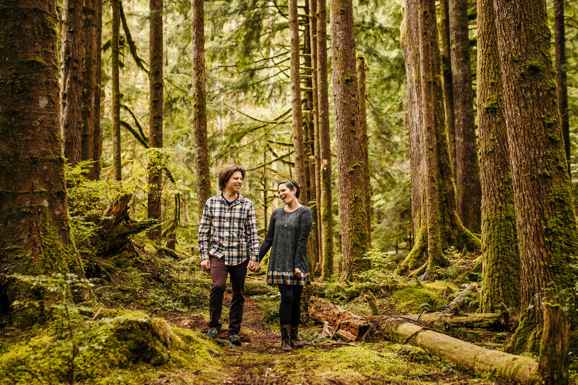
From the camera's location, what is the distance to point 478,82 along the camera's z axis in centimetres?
636

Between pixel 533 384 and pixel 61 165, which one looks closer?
pixel 533 384

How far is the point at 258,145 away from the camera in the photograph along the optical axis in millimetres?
16283

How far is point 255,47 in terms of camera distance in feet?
51.7

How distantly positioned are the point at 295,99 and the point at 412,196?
4.76 meters

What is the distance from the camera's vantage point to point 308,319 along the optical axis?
22.2 feet

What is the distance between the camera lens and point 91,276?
6285 mm

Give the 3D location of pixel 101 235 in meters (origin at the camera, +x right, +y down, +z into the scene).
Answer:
(-3.84, 0.90, 7.92)

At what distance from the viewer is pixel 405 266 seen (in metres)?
9.98

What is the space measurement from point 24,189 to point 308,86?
46.1 ft

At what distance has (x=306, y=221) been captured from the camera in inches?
207

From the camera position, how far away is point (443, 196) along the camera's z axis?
10.2 metres

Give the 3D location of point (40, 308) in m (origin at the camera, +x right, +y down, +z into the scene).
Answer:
(-2.40, 1.12, 3.73)

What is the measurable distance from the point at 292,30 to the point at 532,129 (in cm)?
946

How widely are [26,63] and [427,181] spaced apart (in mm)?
8186

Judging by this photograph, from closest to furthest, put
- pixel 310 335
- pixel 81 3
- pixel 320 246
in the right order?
pixel 310 335
pixel 81 3
pixel 320 246

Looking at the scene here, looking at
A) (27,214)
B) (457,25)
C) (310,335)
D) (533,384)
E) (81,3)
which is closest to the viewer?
(533,384)

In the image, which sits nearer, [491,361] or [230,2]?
[491,361]

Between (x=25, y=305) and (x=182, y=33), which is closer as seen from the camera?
(x=25, y=305)

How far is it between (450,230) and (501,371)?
6967mm

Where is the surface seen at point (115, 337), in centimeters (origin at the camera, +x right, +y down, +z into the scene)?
(-159, 134, 353)

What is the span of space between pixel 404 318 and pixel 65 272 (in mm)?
4478

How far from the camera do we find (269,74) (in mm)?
17557
